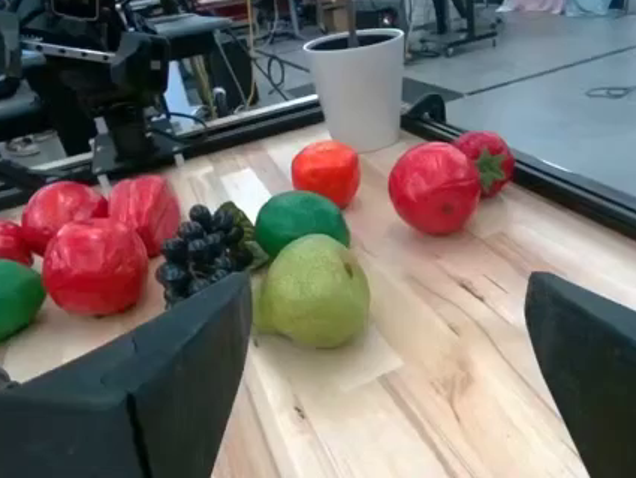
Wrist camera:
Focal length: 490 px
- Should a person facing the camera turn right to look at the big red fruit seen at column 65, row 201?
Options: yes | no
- yes
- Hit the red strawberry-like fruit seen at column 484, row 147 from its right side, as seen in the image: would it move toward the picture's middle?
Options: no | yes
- yes
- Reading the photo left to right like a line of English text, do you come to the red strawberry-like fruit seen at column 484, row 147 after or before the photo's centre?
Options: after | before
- after
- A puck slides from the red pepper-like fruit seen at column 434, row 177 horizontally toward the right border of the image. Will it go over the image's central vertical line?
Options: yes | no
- no
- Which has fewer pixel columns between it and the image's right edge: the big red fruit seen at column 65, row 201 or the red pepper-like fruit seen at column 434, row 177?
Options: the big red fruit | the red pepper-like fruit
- the red pepper-like fruit
